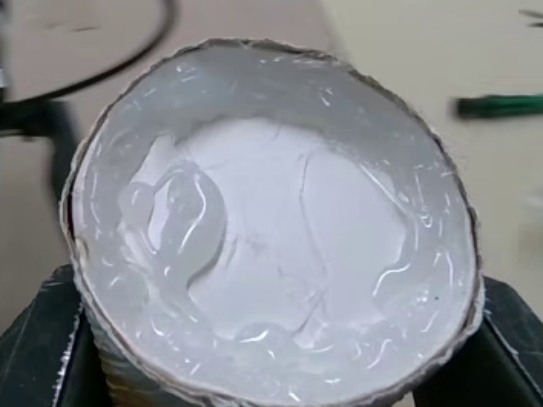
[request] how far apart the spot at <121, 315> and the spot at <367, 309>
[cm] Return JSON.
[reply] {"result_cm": 3.0}
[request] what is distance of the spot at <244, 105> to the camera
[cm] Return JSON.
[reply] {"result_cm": 8.7}
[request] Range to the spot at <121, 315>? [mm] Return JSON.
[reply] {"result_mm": 66}
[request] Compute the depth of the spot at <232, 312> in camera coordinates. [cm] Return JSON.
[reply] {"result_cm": 7.2}
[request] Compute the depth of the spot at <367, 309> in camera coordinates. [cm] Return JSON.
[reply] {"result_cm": 7.5}
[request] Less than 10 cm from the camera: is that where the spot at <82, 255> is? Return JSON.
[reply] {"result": true}
